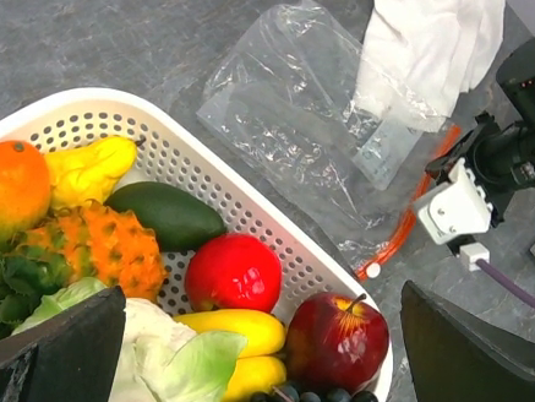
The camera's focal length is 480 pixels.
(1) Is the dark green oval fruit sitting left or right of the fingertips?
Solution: Left.
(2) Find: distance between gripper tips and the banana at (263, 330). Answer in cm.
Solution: 21.5 centimetres.
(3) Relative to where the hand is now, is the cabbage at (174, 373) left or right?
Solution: Left.
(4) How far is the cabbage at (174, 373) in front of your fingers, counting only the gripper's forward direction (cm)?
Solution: 3.3 centimetres.
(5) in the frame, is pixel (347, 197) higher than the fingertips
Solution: Yes.
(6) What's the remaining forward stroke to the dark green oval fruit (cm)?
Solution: 18.4 centimetres.
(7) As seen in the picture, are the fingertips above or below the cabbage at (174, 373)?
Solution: Above.
